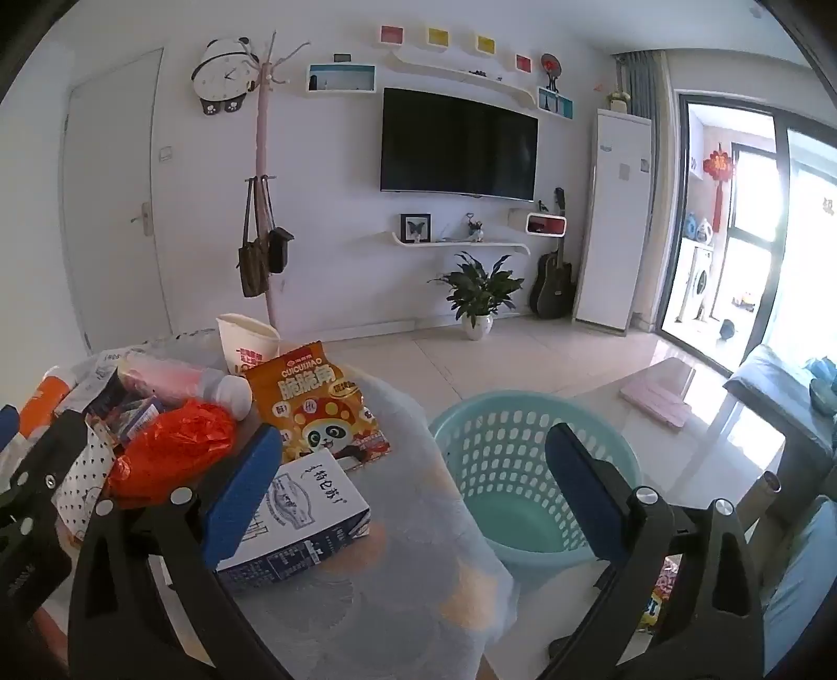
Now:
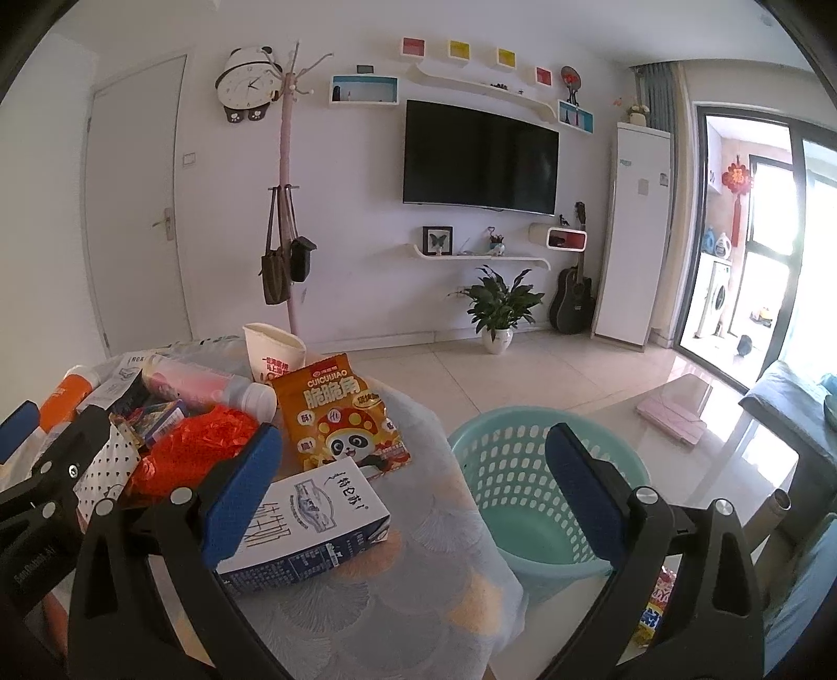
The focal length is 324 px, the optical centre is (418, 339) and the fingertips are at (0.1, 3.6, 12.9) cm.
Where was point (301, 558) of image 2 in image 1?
[280, 557]
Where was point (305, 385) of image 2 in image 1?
[279, 376]
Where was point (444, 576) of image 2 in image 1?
[432, 568]
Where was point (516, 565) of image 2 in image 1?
[505, 555]
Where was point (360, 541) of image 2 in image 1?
[340, 536]
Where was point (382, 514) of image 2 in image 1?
[361, 507]
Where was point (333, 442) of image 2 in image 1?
[310, 434]
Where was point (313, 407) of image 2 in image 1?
[288, 397]
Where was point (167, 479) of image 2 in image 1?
[143, 478]
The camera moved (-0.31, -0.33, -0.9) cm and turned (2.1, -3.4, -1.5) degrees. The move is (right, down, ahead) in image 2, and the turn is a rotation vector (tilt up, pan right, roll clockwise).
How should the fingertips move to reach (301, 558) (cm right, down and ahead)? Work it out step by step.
Same point in image 1: (280, 557)
Lens distortion: too large to triangulate
Depth by eye ≈ 13.1 cm
Right of the camera ≈ -6.0 cm
Down from the camera ≈ 11.3 cm
Offset = (right, down, depth) - fingertips = (-6.0, 11.3, 13.1) - (0.1, 3.6, 12.9) = (-6.1, 7.7, 0.2) cm
Between the fingers? no
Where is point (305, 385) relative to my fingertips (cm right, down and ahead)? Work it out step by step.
Same point in image 1: (279, 376)
Lens distortion: small
With the camera's turn undone = (279, 376) rotated by (-2.1, 3.4, 1.5) degrees = (300, 384)
Parallax in x = 300 - 305 = -5 px, too small to triangulate
Depth by eye ≈ 24.6 cm
Right of the camera ≈ -9.1 cm
Down from the camera ≈ 3.7 cm
Offset = (right, down, depth) - fingertips = (-9.1, 3.7, 24.6) - (0.1, 3.6, 12.9) = (-9.2, 0.1, 11.7) cm
Between the fingers? no
